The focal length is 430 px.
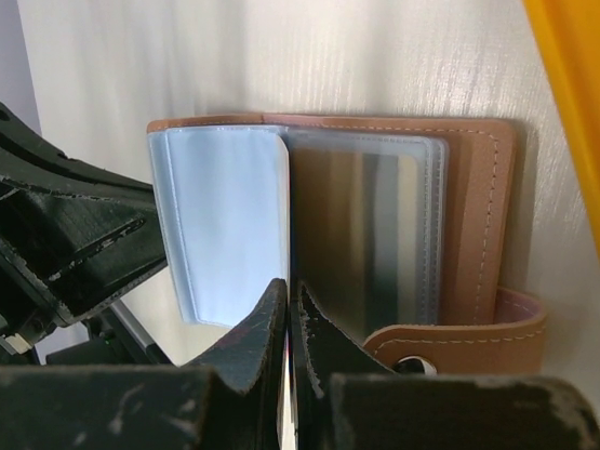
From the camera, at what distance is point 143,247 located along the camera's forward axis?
200 mm

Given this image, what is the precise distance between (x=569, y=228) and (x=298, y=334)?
0.210ft

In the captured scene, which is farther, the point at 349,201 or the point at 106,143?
the point at 106,143

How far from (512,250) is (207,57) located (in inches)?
6.12

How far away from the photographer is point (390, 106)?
0.401 ft

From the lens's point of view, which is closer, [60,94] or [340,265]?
[340,265]

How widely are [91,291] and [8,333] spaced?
0.036m

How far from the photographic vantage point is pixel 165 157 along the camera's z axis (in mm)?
181

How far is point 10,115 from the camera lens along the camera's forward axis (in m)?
0.197

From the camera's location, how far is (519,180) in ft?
0.322

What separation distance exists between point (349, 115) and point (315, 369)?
8.6cm

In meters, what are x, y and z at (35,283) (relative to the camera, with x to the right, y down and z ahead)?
(-0.116, 0.026, 0.184)

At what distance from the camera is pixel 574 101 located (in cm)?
8.4

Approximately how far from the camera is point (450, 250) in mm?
111

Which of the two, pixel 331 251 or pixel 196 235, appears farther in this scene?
pixel 196 235

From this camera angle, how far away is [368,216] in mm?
129

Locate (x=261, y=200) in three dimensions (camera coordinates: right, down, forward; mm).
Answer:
(-15, -9, 165)

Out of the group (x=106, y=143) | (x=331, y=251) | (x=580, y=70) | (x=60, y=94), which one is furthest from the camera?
(x=60, y=94)

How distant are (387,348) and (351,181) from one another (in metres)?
0.053

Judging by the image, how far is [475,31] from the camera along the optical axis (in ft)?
0.326

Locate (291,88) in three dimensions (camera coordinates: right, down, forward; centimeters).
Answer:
(-0.3, -5.0, 15.4)

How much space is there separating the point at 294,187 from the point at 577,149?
88 mm

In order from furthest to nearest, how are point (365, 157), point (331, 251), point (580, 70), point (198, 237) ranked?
point (198, 237)
point (331, 251)
point (365, 157)
point (580, 70)
